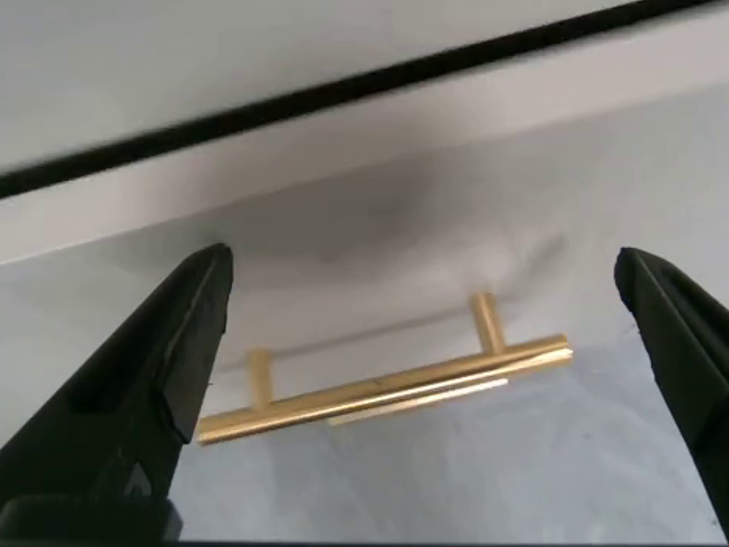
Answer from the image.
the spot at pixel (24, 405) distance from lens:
210 mm
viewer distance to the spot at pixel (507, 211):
156 mm
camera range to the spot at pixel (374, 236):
155 mm
